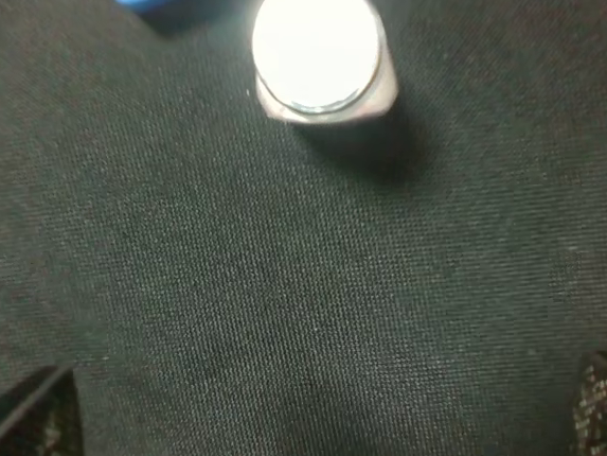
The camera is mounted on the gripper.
The distance from the camera to the spot at 226,200 is 23.6 cm.
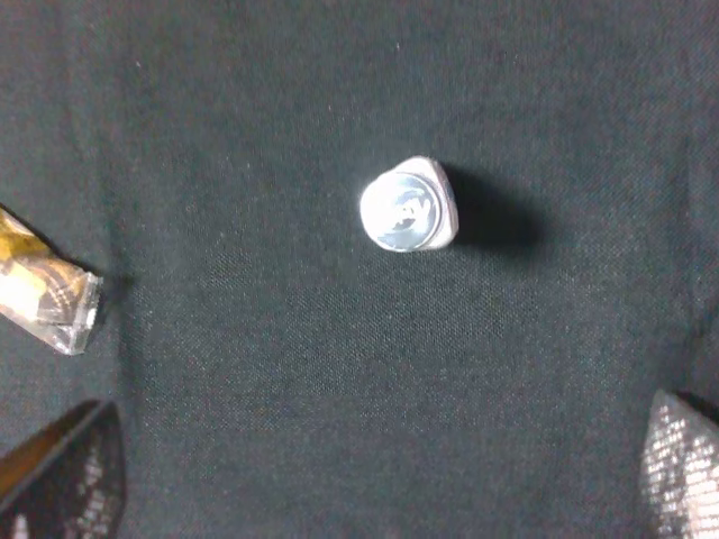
The distance from the camera to the spot at 129,120 is 36.6 cm.
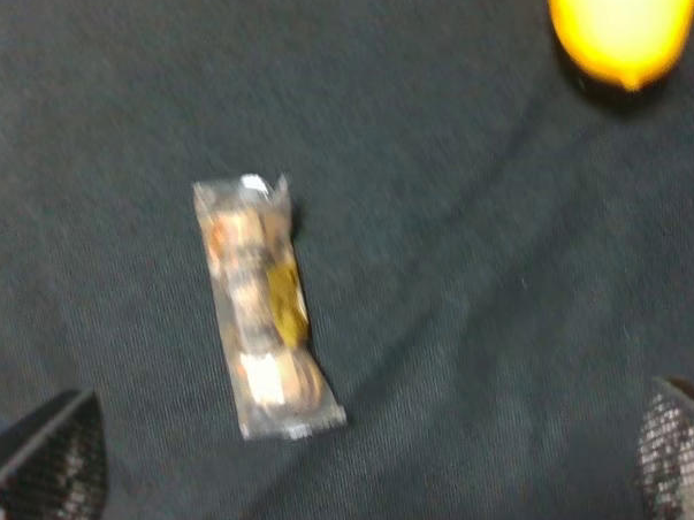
The distance from the camera to the spot at 244,59 is 33.9 cm.
